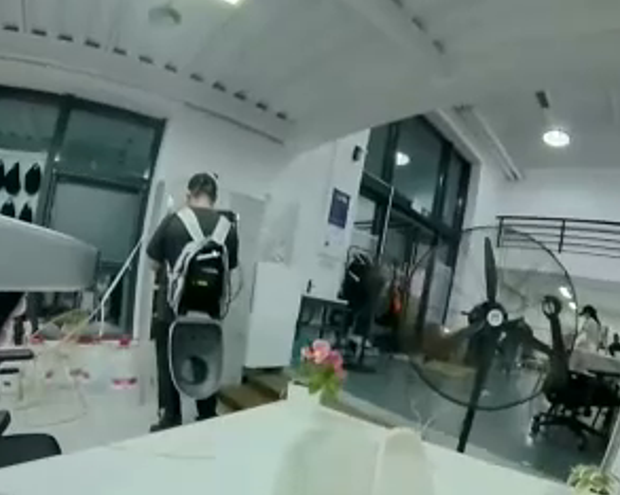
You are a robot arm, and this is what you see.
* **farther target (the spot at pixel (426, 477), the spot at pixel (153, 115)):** the spot at pixel (153, 115)
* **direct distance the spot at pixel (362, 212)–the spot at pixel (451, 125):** 273 cm
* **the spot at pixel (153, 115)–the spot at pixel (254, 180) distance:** 122 cm
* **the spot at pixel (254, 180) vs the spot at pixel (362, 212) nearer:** the spot at pixel (254, 180)
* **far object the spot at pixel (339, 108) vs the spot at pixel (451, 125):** the spot at pixel (451, 125)
